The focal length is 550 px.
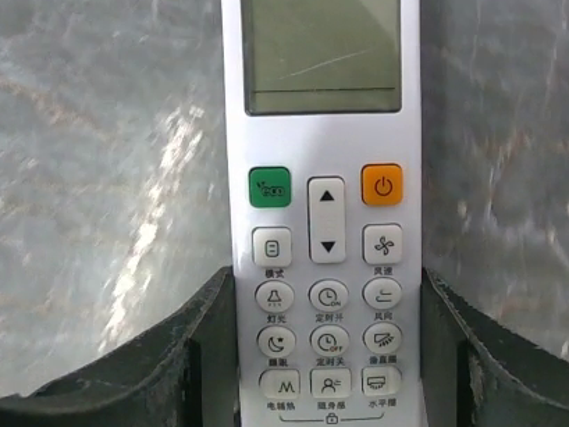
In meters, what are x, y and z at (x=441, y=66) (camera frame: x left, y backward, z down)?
(-0.044, -0.148, -0.041)

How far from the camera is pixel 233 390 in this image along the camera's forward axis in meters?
0.12

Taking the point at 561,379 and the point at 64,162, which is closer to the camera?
the point at 561,379

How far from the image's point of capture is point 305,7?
0.12m

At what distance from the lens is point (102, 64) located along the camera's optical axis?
0.16 meters

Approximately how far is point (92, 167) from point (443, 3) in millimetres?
111

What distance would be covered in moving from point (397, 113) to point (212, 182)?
6.2 centimetres

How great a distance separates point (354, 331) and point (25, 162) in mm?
110

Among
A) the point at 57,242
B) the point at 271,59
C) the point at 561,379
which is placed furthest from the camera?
the point at 57,242

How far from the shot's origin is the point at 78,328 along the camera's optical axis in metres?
0.18

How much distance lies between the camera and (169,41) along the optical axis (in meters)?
0.16

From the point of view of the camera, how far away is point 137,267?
17.0cm

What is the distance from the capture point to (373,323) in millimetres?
133

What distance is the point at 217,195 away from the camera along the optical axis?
0.533 ft

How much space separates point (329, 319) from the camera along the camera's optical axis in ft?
0.44

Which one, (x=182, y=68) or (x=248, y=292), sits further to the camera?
(x=182, y=68)

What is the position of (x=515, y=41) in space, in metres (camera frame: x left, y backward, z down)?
(-0.063, -0.144, -0.048)

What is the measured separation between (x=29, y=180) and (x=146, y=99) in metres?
0.04

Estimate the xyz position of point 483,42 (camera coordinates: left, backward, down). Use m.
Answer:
(-0.055, -0.145, -0.047)

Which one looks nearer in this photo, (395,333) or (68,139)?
(395,333)

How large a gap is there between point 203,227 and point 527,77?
102 mm

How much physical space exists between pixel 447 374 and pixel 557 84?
0.301ft

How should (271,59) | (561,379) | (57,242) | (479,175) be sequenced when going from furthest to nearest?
(57,242)
(479,175)
(271,59)
(561,379)
